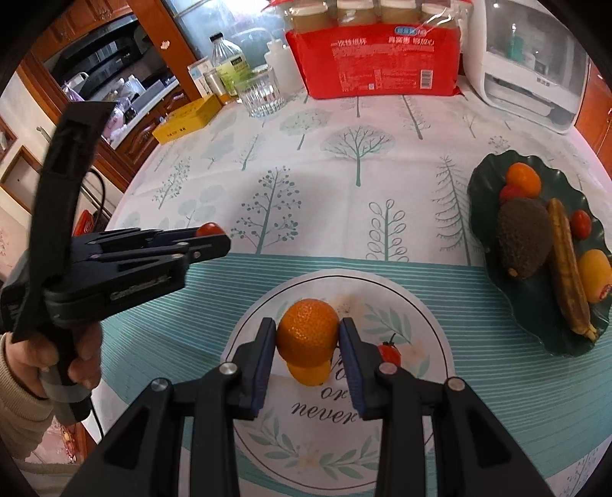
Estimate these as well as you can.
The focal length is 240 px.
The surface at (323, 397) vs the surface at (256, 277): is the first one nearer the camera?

Yep.

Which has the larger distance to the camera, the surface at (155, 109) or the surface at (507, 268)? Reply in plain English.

The surface at (155, 109), it's more distant.

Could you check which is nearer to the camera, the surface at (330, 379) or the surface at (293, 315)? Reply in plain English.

The surface at (293, 315) is closer.

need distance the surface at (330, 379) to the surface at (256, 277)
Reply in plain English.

Looks like 0.120 meters.

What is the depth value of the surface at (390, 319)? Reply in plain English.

About 0.178 meters.

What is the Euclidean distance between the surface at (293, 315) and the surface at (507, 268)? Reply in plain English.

0.174 meters or so.

